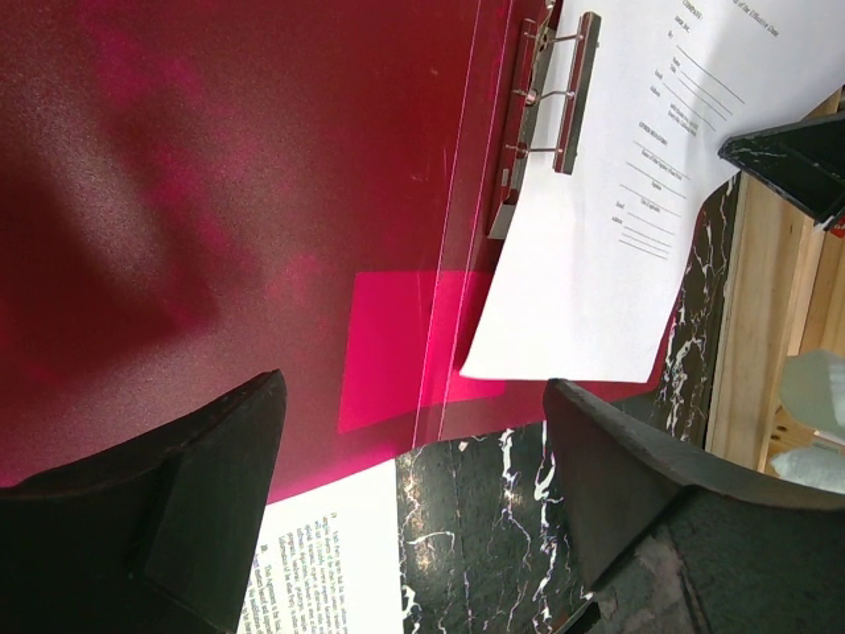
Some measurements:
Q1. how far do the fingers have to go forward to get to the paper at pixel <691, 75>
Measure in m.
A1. 0.248 meters.

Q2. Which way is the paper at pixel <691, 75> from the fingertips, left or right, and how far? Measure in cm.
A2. 17.0 centimeters to the right.

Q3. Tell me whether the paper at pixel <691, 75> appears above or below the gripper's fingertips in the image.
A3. Above.

